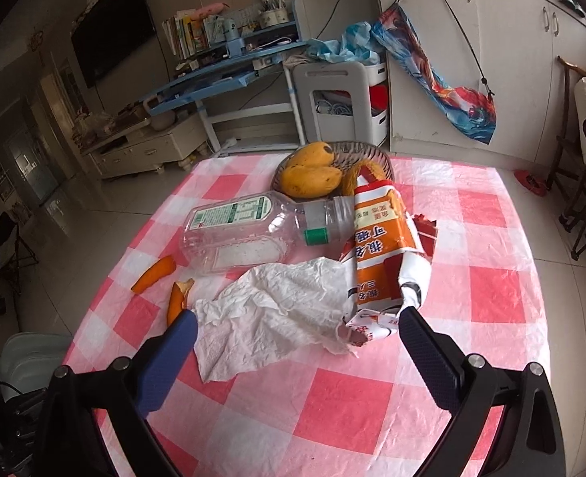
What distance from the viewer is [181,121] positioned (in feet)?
4.120

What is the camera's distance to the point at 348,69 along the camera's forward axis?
0.776 m

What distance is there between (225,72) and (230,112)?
421 mm

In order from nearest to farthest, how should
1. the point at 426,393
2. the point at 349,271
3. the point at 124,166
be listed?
the point at 426,393
the point at 349,271
the point at 124,166

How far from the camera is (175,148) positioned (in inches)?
50.77

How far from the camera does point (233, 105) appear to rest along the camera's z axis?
1336 millimetres

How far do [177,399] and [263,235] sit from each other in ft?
0.523

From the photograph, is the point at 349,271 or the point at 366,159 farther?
the point at 366,159

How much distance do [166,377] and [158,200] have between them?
145.9 cm

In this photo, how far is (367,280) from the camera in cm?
17.8

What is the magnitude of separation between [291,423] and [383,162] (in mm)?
275

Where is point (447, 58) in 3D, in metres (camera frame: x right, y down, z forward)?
(0.595, -0.704, 0.620)

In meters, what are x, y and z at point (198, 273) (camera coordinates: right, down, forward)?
(-0.101, 0.037, 0.248)

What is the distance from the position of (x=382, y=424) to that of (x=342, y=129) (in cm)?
109.9

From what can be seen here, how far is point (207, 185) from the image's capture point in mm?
362

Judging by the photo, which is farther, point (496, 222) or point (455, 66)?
point (455, 66)

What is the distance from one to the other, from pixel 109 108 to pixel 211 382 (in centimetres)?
265.6

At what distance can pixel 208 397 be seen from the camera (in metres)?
0.156

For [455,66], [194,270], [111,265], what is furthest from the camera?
[111,265]

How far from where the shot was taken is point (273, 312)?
0.190 metres

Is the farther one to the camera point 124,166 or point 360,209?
point 124,166

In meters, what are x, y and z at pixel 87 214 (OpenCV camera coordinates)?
(-1.820, -0.222, 1.599)

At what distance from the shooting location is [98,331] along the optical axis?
0.700 ft
